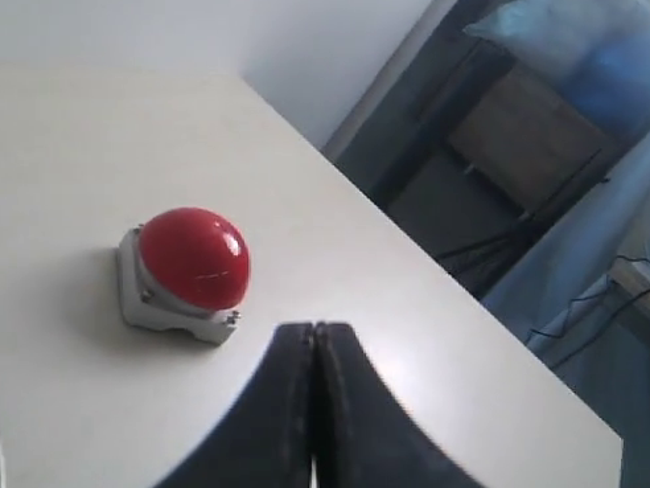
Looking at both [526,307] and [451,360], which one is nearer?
[451,360]

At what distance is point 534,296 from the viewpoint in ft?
7.263

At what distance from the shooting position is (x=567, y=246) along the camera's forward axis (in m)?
2.153

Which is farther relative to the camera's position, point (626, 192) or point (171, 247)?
point (626, 192)

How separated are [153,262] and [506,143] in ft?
11.166

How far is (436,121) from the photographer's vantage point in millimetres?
2809

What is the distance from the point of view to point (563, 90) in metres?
2.960

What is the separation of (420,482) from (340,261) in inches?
25.56

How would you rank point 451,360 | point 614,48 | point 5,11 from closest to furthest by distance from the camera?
point 5,11
point 451,360
point 614,48

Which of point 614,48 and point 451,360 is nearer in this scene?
point 451,360

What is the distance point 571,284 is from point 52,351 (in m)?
1.894

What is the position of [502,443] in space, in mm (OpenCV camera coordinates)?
(172, 193, 657)

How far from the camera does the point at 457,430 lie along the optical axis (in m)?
0.625

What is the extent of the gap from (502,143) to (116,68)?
3.161 metres

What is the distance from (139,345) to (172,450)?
0.079m

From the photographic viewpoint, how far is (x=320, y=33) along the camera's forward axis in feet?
3.388

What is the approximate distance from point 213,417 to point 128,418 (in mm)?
63

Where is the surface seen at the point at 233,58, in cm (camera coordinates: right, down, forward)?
(-12.9, -26.1, 89.9)

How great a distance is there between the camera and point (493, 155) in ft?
12.007

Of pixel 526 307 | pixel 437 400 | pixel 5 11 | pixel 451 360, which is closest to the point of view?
pixel 5 11

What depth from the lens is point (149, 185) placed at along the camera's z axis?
1.972ft

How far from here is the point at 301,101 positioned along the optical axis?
120.1cm

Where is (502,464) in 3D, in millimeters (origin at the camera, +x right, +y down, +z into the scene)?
(164, 203, 628)
